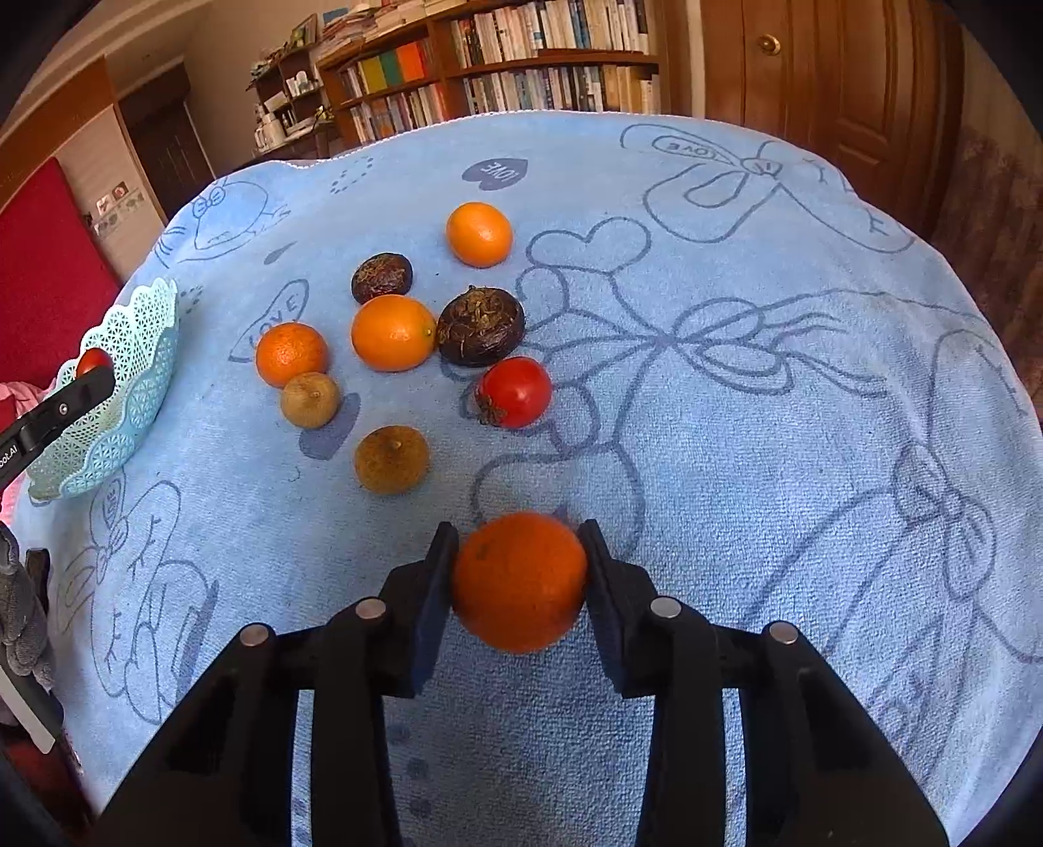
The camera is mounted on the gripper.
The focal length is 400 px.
* **the blue cloth or the orange in front:** the orange
* **depth of the small red tomato:** 14.4 cm
* **the small red tomato est. width:** 2.9 cm
